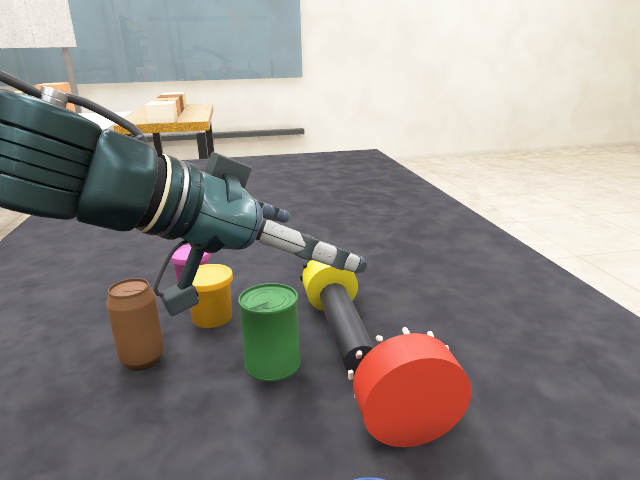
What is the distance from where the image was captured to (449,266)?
30.85 inches

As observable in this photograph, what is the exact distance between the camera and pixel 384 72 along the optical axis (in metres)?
4.767

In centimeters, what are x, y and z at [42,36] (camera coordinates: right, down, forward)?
(-202.5, -148.5, 338.6)

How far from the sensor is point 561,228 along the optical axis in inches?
123.17

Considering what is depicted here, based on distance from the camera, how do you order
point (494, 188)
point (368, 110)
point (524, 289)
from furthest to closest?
point (368, 110), point (494, 188), point (524, 289)

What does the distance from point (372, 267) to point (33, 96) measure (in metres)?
0.589

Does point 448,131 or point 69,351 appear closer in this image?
point 69,351

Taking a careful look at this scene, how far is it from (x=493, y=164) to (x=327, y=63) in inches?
79.15

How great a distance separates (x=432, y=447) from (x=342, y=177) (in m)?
0.989

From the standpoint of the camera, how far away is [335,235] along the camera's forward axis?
3.034 feet

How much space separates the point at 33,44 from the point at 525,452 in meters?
4.084

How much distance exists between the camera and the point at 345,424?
0.458 metres

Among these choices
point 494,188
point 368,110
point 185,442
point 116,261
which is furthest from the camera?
point 368,110

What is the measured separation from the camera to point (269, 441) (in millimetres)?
439

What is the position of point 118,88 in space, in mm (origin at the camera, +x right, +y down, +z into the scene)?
(-1897, -1426, 4369)

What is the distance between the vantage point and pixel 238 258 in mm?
831

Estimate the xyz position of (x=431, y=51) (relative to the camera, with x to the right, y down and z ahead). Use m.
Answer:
(1.148, -1.940, 4.777)

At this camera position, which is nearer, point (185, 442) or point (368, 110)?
point (185, 442)

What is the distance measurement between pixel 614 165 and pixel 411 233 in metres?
4.790

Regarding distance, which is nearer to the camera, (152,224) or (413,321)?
(152,224)

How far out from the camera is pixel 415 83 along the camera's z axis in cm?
486.8

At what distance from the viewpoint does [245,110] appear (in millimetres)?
4653

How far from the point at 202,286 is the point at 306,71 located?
14.409ft
